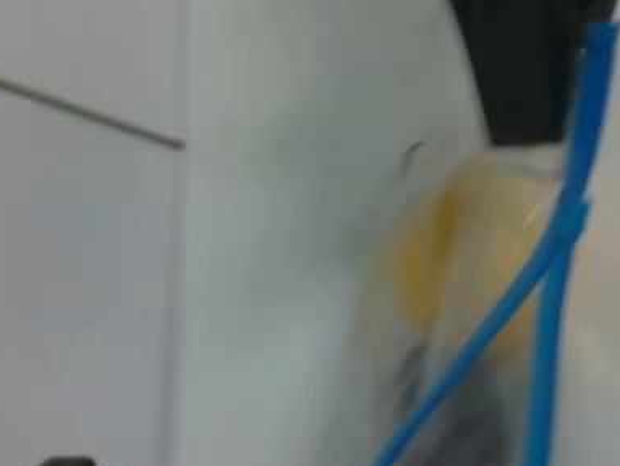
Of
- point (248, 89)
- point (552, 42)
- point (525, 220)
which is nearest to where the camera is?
point (552, 42)

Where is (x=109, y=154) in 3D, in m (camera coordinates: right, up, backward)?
(-0.114, 0.044, -0.568)

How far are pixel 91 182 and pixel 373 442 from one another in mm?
217

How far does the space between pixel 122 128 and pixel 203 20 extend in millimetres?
100

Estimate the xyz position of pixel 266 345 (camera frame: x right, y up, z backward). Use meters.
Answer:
(-0.024, -0.062, -0.539)

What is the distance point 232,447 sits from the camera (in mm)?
543

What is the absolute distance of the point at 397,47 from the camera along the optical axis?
0.51m

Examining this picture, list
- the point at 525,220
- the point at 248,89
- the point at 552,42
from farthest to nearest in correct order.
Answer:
the point at 248,89 → the point at 525,220 → the point at 552,42

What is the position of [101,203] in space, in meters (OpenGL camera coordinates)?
(-0.117, 0.016, -0.559)

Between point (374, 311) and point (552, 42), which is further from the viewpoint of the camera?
point (374, 311)

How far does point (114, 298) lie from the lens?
0.56 meters

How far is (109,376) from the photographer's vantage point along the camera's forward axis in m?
0.55

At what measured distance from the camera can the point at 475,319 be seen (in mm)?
442

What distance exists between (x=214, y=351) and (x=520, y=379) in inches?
8.16

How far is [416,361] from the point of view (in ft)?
1.52

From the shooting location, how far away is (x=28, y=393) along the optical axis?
511 millimetres

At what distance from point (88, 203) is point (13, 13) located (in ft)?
0.35

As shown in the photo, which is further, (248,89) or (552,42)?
(248,89)

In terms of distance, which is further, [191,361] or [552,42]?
[191,361]

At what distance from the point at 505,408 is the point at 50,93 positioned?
0.30m

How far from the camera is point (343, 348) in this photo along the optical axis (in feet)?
1.64

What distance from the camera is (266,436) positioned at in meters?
0.53

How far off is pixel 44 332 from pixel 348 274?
6.43 inches
